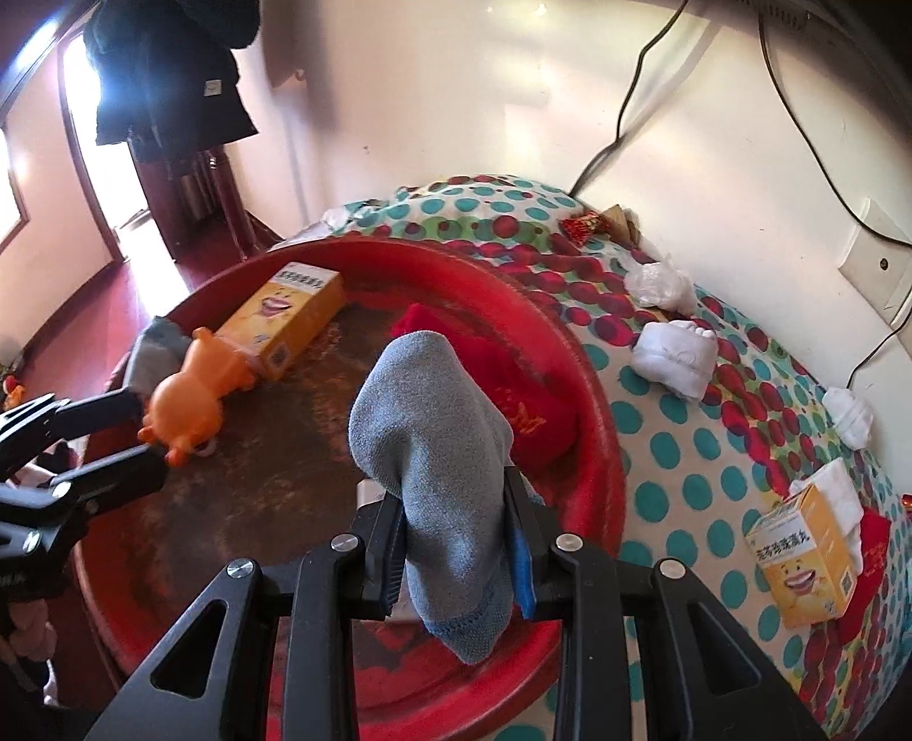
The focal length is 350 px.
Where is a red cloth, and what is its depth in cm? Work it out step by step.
Pixel: (542, 423)
Edges: (413, 304), (562, 453)
Apparent span = √((562 - 413)² + (453 - 304)²) = 211 px
True span ≈ 10.3 cm
Distance = focal length × true span / apparent span = 350 × 10.3 / 211 = 17.1 cm
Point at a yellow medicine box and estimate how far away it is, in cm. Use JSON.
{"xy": [277, 322], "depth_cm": 20.1}
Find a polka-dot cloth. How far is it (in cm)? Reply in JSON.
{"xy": [707, 467], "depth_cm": 17.9}
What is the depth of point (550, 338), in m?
0.194
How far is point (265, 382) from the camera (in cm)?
21.0
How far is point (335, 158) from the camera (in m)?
0.653
